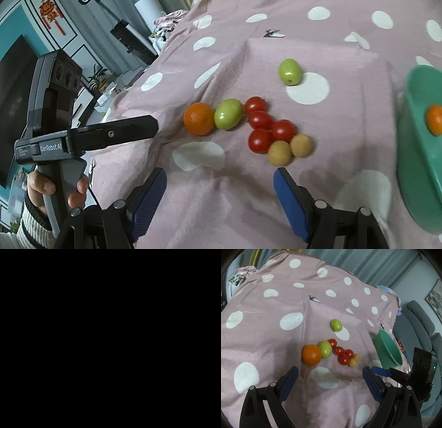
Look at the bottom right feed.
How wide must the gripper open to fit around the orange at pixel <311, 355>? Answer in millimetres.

roughly 42mm

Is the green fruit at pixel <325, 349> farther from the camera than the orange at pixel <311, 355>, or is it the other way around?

My answer is the green fruit.

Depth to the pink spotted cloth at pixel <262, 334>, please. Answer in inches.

Its depth is about 6.2in.

